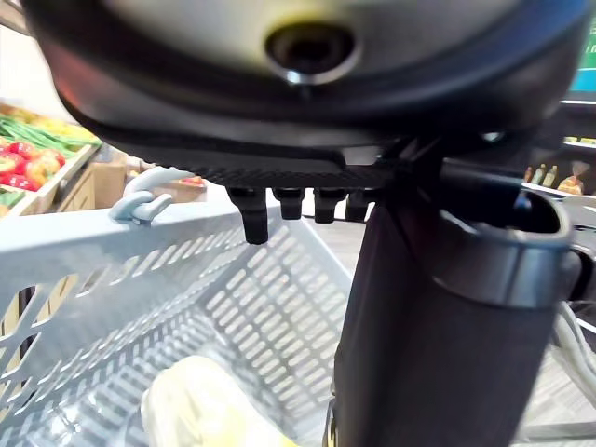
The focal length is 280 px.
Between the spot at pixel [141, 292] and the basket floor @ [104, 399], what's the distance? Answer in a sentence.
=> The 3D distance between the spot at pixel [141, 292] and the basket floor @ [104, 399] comes to 0.120 meters.
Can you measure the spot at pixel [303, 253] to the spot at pixel [443, 264]? Answer in a sentence.
=> distance from the spot at pixel [303, 253] to the spot at pixel [443, 264] is roughly 0.287 meters
What depth would a depth sensor at the camera report for the spot at pixel [443, 264]? Answer in a sentence.
=> Measured from the camera, the spot at pixel [443, 264] is 0.049 meters away.
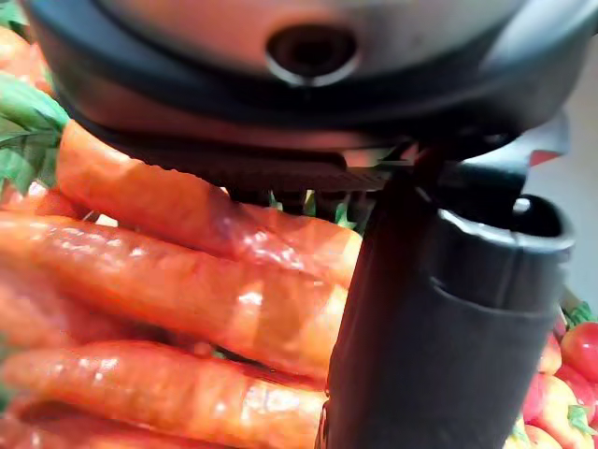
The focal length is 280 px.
Between the spot at pixel [37, 238] and the spot at pixel [316, 157], what's the distance? Answer in a sentence.
=> The 3D distance between the spot at pixel [37, 238] and the spot at pixel [316, 157] comes to 0.096 meters.
Can you measure the spot at pixel [191, 212] to the spot at pixel [123, 57]? Answer in a sentence.
=> distance from the spot at pixel [191, 212] to the spot at pixel [123, 57] is roughly 0.063 meters
What depth would a depth sensor at the camera report for the spot at pixel [360, 194]? Answer in a sentence.
=> Measured from the camera, the spot at pixel [360, 194] is 0.100 meters away.
